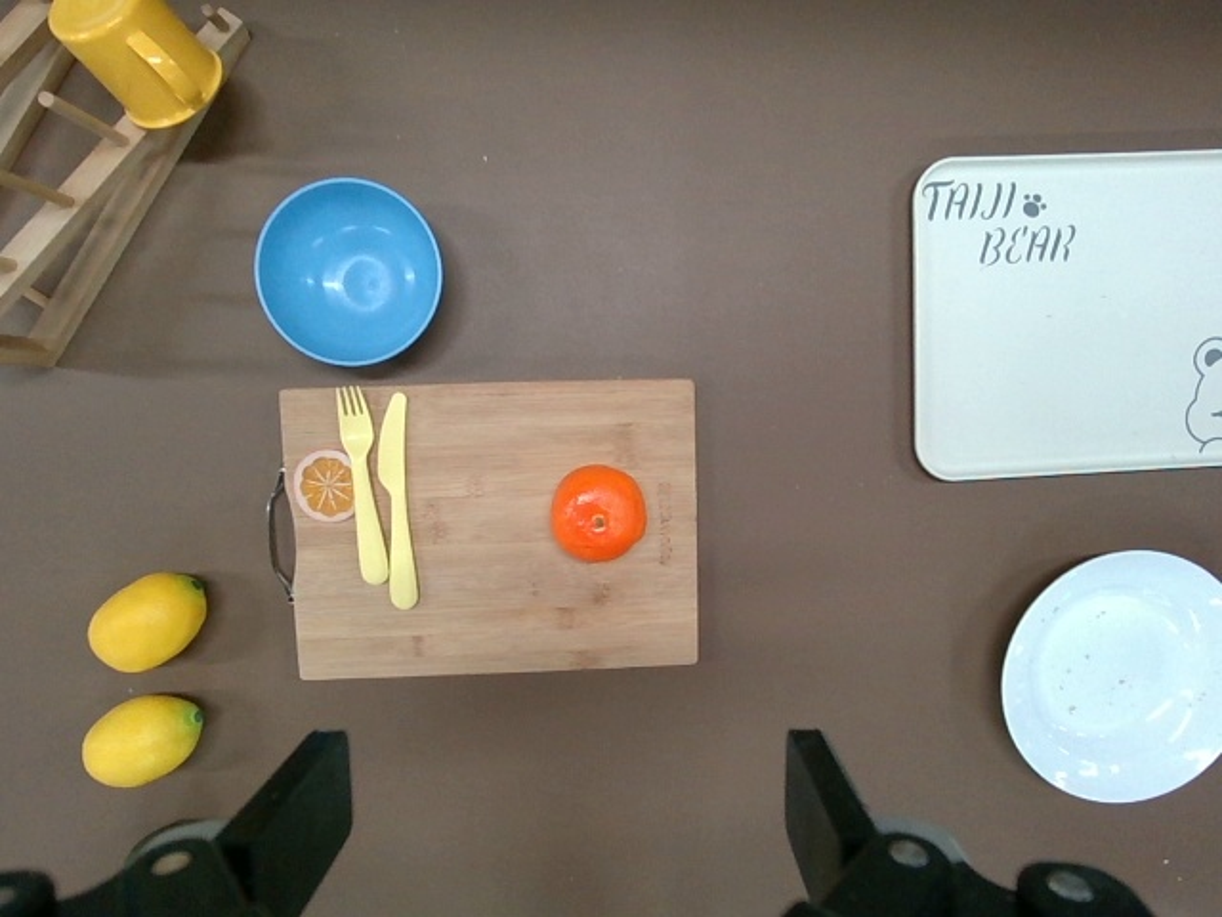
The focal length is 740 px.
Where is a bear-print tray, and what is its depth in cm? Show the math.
Position in the image: (1066, 272)
Edges: (1065, 155), (1071, 472)
Size in pixels = sqrt((1071 - 1065)**2 + (472 - 155)**2) = 317 px
True size ~ 26.5 cm
Distance from the camera = focal length * true size / size in pixels = 740 * 26.5 / 317 = 61.9 cm
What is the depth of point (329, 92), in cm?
57.3
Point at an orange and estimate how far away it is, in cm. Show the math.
Position in the image: (600, 516)
Edges: (598, 465), (598, 560)
Size in pixels = 560 - 465 = 95 px
True size ~ 7.2 cm
Distance from the camera = focal length * true size / size in pixels = 740 * 7.2 / 95 = 56.1 cm
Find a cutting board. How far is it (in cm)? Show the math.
Position in the image: (510, 602)
Edges: (295, 534), (696, 523)
Size in pixels = sqrt((696 - 295)**2 + (534 - 523)**2) = 401 px
True size ~ 32.3 cm
Distance from the camera = focal length * true size / size in pixels = 740 * 32.3 / 401 = 59.6 cm
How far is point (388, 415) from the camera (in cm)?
58.4
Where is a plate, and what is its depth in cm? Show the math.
Position in the image: (1114, 658)
Edges: (1112, 554), (1112, 801)
Size in pixels = 801 - 554 = 247 px
True size ~ 22.3 cm
Distance from the camera = focal length * true size / size in pixels = 740 * 22.3 / 247 = 66.8 cm
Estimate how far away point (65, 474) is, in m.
0.59
